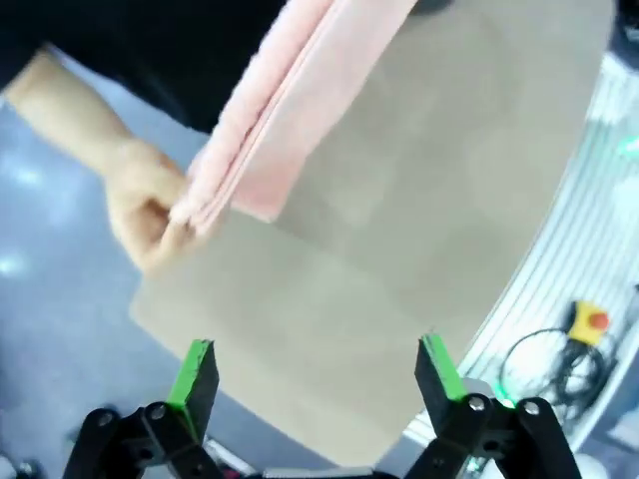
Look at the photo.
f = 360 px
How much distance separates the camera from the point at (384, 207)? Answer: 0.60 m or so.
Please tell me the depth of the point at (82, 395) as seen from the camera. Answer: The point at (82, 395) sits about 1.78 m away.
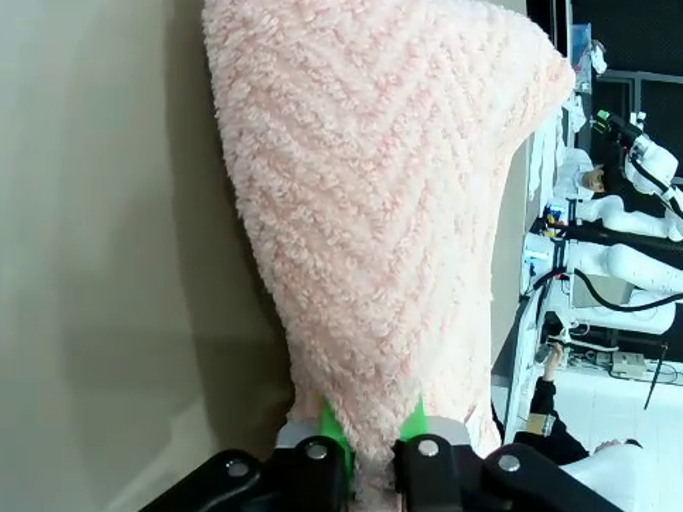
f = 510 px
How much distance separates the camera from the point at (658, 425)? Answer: 3.55 m or so.
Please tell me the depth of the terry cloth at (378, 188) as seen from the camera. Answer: The terry cloth at (378, 188) sits about 0.11 m away.
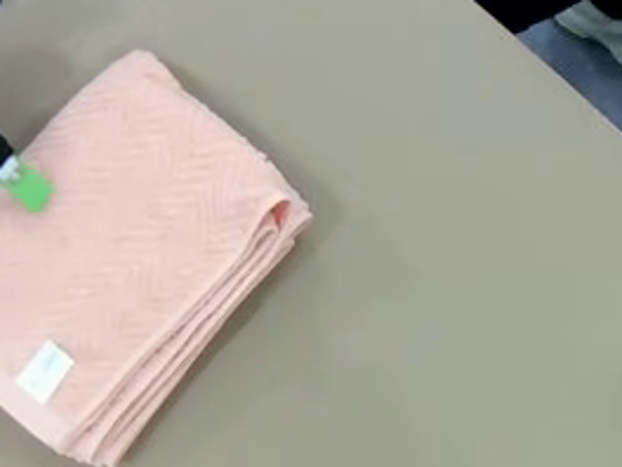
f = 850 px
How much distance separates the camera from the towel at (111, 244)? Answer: 0.60 m or so.
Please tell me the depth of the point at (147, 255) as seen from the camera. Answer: The point at (147, 255) sits about 0.60 m away.
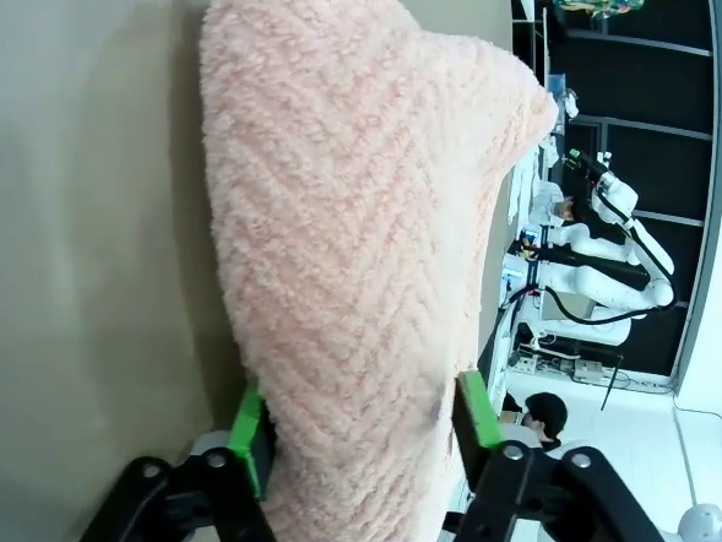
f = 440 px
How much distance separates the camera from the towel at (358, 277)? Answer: 0.11 m or so.
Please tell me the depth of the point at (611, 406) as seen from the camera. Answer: The point at (611, 406) sits about 3.93 m away.
